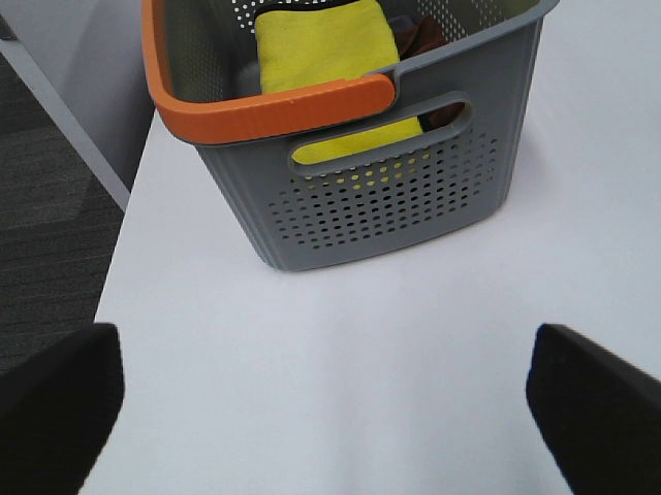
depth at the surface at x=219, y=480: 348mm
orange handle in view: Yes
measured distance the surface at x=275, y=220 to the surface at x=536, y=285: 198mm
